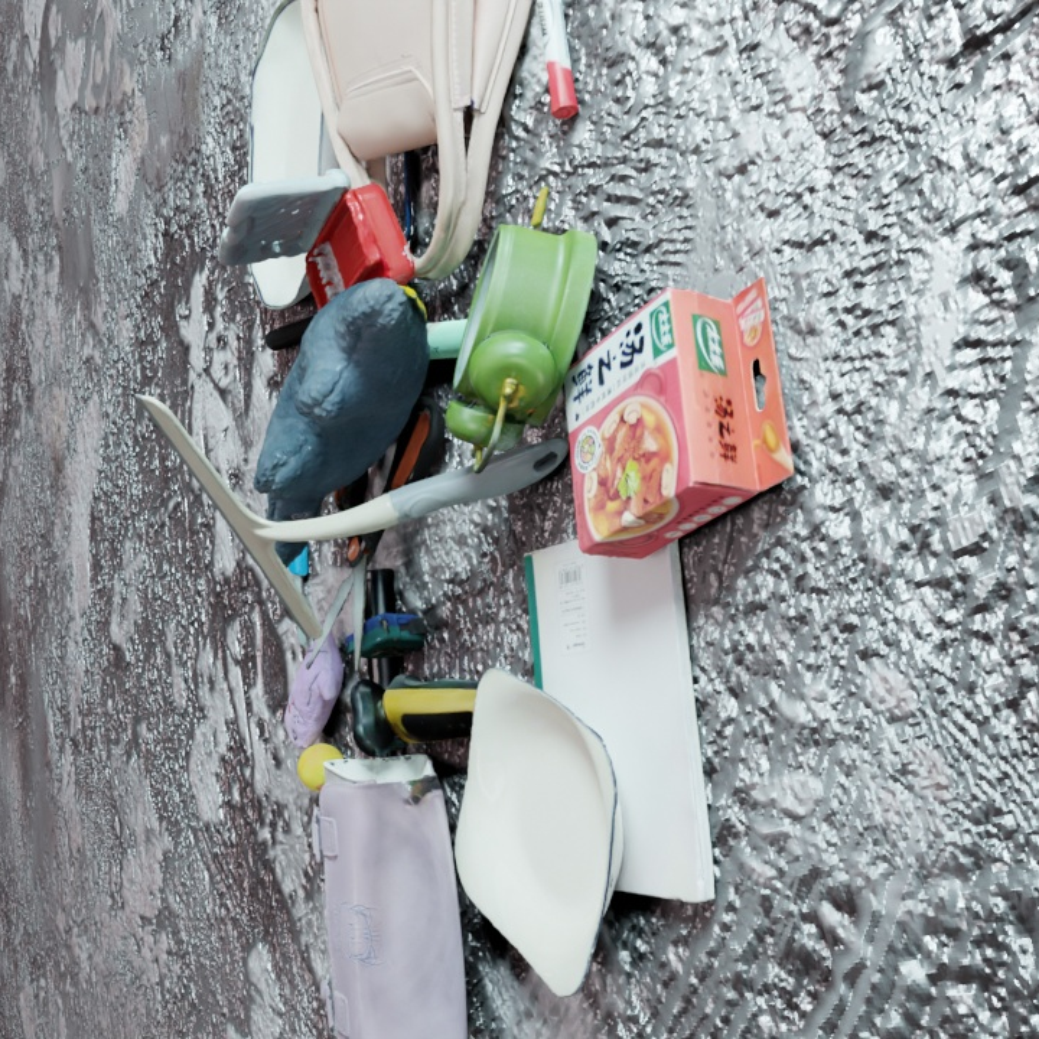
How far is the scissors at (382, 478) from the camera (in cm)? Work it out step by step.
Opposite edges: (440, 405), (340, 554)
Physical span across the view ≈ 13.5 cm
Apparent span = √((440 − 340)² + (554 − 405)²) = 179 px
Focal length ≈ 1320 px
Distance = focal length × physical span / apparent span = 1320 × 13.5 / 179 = 99.6 cm
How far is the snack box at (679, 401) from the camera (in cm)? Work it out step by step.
Opposite edges: (665, 289), (665, 545)
Physical span across the view ≈ 13.5 cm
Apparent span = 545 − 289 = 256 px
Distance = focal length × physical span / apparent span = 1320 × 13.5 / 256 = 69.6 cm
